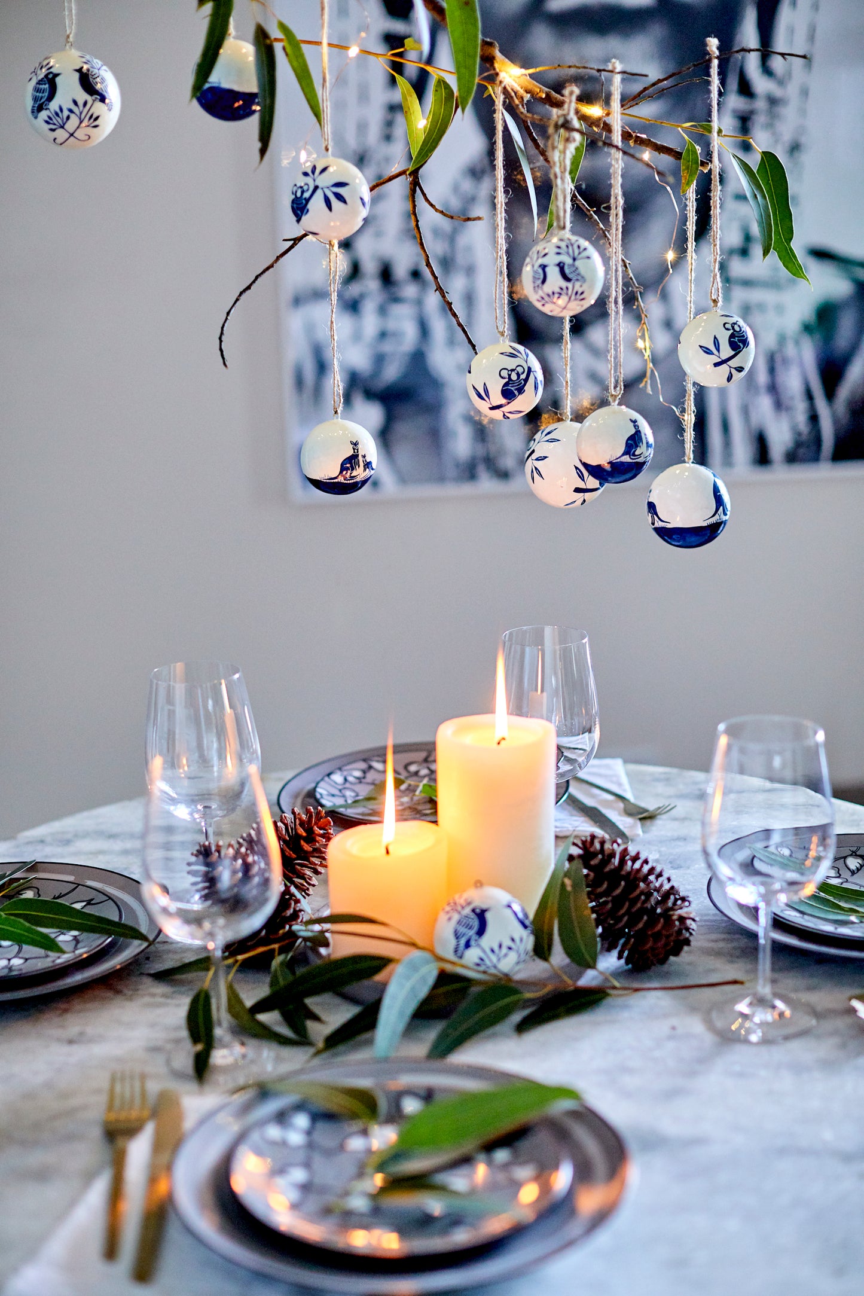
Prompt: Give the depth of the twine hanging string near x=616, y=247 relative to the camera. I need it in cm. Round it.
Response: Approximately 128 centimetres

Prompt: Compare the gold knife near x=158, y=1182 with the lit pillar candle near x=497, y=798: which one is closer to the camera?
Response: The gold knife

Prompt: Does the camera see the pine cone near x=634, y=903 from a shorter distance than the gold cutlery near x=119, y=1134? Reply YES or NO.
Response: NO

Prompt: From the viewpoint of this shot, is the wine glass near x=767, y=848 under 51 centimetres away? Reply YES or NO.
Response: NO

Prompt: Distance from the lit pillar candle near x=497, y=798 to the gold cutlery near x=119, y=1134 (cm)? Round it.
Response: Approximately 32 centimetres

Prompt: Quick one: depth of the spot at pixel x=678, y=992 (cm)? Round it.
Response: Approximately 120 centimetres

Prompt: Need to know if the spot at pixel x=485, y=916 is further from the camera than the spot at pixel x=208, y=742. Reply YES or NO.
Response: NO

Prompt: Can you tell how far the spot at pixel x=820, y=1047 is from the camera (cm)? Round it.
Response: Approximately 113 centimetres

